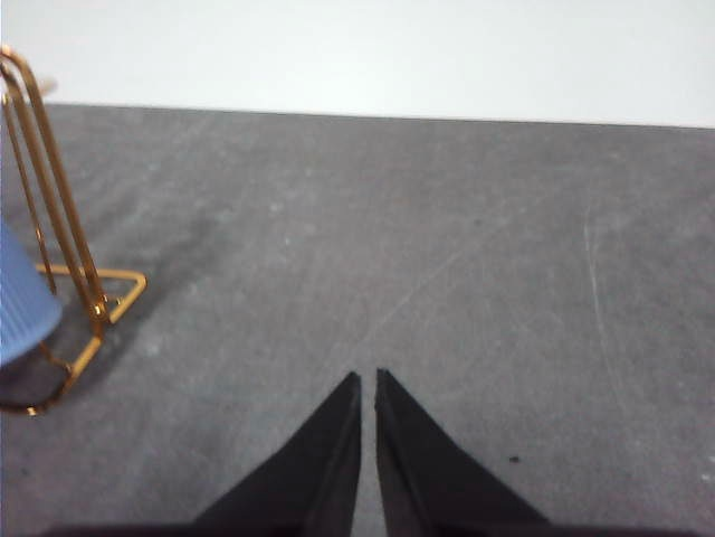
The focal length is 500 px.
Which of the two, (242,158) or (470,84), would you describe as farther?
(470,84)

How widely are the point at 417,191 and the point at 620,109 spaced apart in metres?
0.35

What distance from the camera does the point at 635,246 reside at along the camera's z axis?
0.42 m

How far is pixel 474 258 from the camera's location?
1.331ft

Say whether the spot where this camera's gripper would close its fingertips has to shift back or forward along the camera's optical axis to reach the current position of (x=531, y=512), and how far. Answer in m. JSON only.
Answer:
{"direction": "back", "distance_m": 0.054}

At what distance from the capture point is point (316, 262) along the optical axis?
39.7 cm

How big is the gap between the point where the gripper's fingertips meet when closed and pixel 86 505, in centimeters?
18.5

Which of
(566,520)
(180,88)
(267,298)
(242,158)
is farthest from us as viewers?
(180,88)

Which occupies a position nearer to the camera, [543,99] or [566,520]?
[566,520]

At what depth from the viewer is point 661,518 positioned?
230 mm

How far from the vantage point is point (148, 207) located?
0.47 m

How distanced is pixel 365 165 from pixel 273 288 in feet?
0.79

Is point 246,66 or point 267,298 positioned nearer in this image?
point 267,298

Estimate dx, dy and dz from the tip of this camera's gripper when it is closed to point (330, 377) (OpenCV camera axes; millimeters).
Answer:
(-22, 36, 174)

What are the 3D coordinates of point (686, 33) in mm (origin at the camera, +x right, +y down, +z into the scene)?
(390, -285, 613)

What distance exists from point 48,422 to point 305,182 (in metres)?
0.32

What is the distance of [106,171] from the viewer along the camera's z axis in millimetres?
529

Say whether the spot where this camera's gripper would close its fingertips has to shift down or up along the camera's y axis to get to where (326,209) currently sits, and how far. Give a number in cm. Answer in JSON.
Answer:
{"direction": "up", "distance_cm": 8.3}

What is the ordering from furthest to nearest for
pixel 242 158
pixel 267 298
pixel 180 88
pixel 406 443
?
pixel 180 88 > pixel 242 158 > pixel 267 298 > pixel 406 443

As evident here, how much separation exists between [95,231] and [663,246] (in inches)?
18.90

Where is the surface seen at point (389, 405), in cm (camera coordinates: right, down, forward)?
(0.5, 2.8, 10.1)

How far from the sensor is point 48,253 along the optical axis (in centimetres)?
39.9

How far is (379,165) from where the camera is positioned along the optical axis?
559 millimetres

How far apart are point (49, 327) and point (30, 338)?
0.041 feet

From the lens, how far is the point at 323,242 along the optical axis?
1.383 feet

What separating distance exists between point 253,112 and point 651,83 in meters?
0.53

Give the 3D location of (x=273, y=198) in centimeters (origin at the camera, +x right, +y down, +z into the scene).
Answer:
(-9.0, -6.6, 48.7)
